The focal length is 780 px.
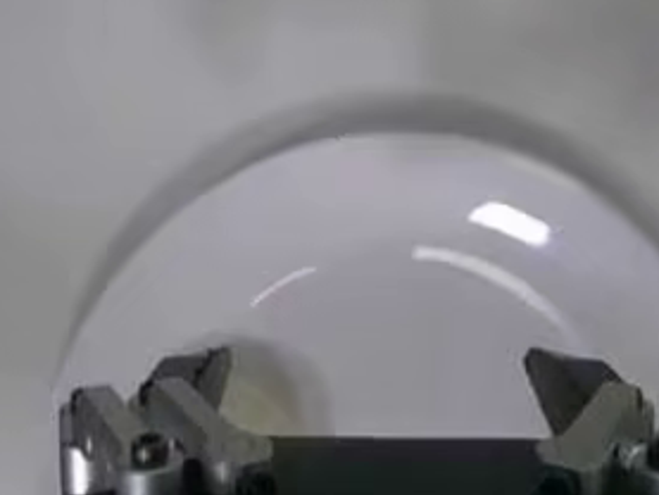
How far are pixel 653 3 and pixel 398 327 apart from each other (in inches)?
8.06

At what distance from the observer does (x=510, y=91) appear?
373 mm

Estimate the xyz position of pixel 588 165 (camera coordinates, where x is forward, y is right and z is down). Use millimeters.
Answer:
(373, 126, -40)

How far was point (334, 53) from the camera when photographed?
370mm

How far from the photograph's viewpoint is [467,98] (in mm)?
372

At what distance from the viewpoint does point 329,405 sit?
363mm

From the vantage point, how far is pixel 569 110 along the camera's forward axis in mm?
373

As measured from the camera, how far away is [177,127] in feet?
1.20

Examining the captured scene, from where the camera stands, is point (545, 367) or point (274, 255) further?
point (274, 255)

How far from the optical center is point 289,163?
1.137 ft

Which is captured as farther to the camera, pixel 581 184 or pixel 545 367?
pixel 581 184

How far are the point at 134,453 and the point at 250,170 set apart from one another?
0.682 feet

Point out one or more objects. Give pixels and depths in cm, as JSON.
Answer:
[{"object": "plate", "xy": [384, 260], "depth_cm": 36.0}]

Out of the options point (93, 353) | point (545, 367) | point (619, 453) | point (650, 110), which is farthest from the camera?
point (650, 110)

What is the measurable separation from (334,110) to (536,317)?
136mm

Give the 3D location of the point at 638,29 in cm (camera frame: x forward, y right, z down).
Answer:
(37.5, 15.4, -10.8)

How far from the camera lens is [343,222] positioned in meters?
0.36

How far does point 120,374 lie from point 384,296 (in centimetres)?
12.2
